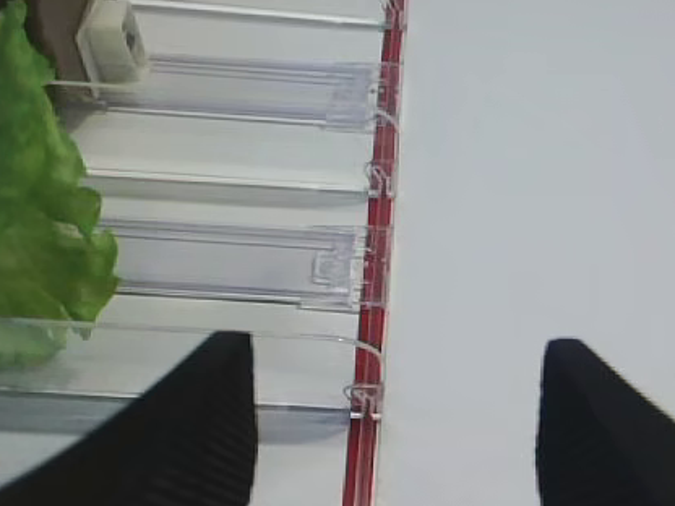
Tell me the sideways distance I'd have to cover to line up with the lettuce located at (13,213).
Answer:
13.1 centimetres left.
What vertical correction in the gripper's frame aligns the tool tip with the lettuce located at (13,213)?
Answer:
3.0 centimetres down.
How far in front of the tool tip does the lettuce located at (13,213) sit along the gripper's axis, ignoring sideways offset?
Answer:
14.4 centimetres.
